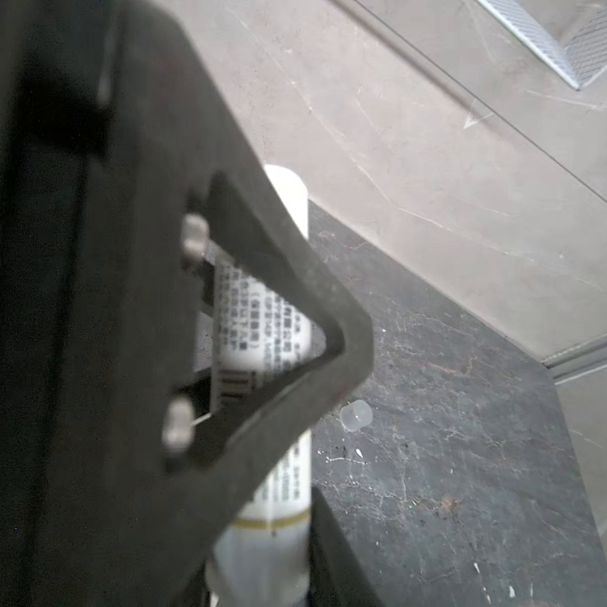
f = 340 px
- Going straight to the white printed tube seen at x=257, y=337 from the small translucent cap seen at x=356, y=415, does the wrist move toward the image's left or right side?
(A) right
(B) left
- (B)
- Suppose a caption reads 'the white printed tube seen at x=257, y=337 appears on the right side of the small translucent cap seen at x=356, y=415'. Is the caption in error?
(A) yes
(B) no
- (A)
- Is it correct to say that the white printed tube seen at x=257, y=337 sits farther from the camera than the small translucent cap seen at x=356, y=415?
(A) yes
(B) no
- (B)
